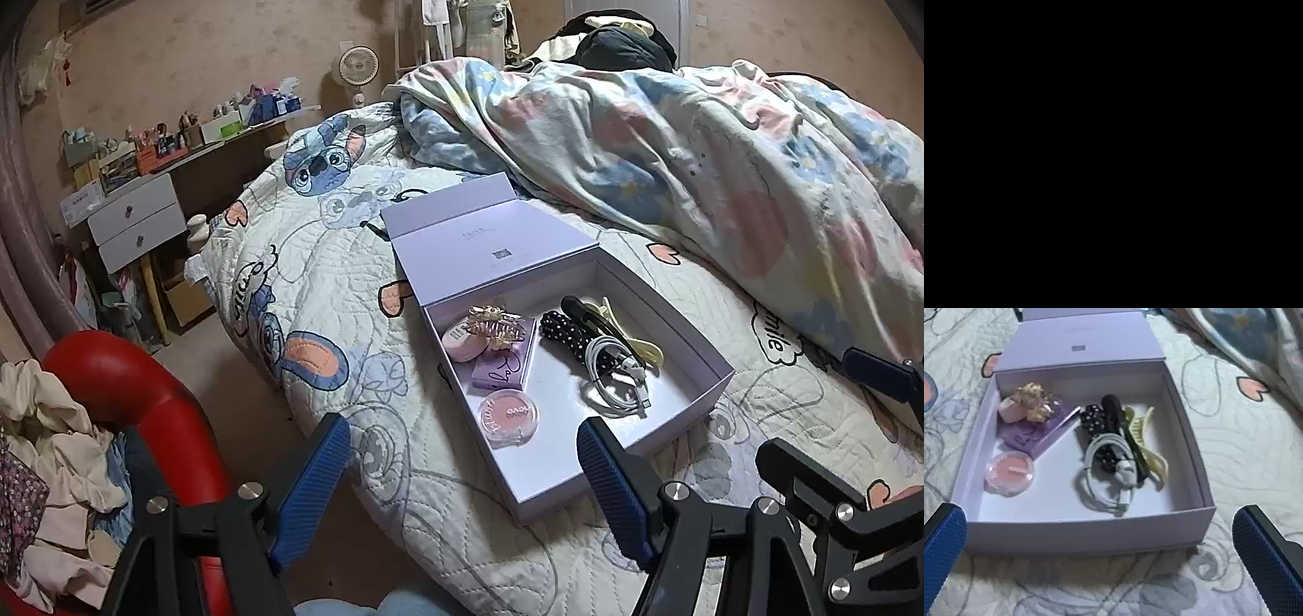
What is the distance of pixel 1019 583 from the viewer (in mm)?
269

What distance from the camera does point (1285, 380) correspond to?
0.417 metres

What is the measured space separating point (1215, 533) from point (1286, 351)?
0.287 metres

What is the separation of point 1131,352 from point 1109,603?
300 mm

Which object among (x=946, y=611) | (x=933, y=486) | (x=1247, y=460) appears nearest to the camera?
(x=946, y=611)

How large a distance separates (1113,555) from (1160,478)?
0.094m

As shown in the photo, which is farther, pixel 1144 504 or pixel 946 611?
pixel 1144 504

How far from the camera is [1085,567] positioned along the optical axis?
0.283m

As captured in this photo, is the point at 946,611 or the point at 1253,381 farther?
the point at 1253,381

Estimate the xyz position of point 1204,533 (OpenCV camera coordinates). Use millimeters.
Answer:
(80, 65, 276)

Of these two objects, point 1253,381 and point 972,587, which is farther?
point 1253,381

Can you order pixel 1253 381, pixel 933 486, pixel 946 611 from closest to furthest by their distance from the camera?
1. pixel 946 611
2. pixel 933 486
3. pixel 1253 381

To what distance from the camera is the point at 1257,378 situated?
0.457 metres

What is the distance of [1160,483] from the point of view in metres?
0.332

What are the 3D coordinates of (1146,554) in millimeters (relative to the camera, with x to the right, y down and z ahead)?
(30, 85, 289)

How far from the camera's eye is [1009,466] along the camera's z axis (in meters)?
0.341

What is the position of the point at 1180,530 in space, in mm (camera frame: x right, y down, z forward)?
(55, 58, 265)

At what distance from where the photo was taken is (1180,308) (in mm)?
561

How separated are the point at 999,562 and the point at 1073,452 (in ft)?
0.484

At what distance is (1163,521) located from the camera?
252mm

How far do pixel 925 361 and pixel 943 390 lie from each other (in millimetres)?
82

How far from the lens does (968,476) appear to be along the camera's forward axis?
0.292 metres

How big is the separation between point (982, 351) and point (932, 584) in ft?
1.578
